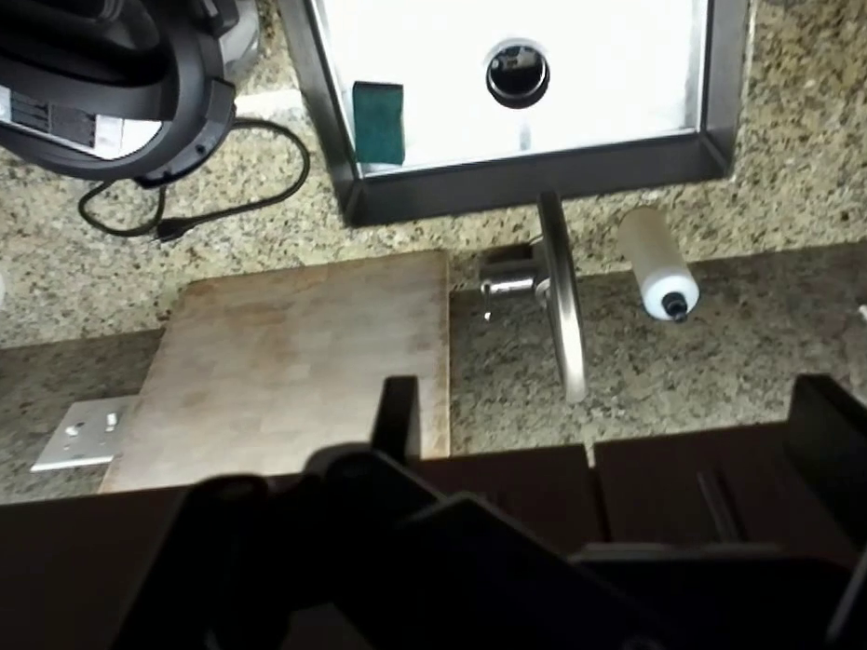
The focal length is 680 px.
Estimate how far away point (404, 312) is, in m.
0.873
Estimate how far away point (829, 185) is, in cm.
90.1
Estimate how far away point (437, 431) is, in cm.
72.5
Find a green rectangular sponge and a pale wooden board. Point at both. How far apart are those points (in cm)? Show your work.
Green rectangular sponge: at (379, 142), depth ≈ 100.5 cm
Pale wooden board: at (284, 345), depth ≈ 85.8 cm
Difference across the image ≈ 31.2 cm
Depth difference = 100.5 - 85.8 = 14.7 cm
Distance = sqrt(difference across the image^2 + depth difference^2) = sqrt(31.2^2 + 14.7^2) = 34.5 cm
